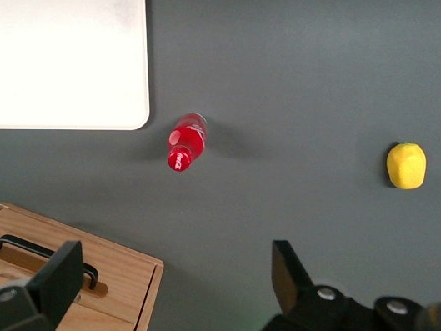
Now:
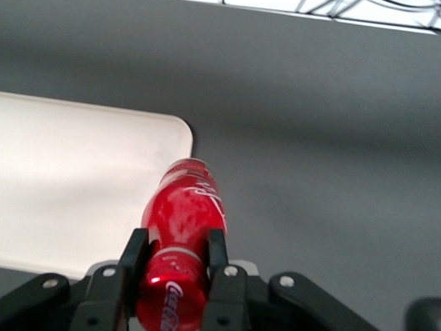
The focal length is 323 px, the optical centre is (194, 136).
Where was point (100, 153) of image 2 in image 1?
[63, 13]
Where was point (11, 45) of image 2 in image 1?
out of view
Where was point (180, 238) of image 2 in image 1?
moved
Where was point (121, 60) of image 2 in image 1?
out of view
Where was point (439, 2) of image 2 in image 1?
out of view
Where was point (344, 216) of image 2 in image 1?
[302, 38]
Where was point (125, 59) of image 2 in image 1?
out of view
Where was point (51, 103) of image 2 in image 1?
out of view
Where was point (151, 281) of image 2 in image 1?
moved
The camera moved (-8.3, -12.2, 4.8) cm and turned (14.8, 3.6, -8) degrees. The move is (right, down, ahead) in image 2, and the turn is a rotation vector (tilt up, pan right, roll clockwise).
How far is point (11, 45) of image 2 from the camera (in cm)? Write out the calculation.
In image 1: out of view, so can't triangulate
Estimated depth ≈ 51.2 cm
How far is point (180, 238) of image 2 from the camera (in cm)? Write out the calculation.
In image 1: it moved, so can't triangulate
Estimated depth ≈ 14.8 cm
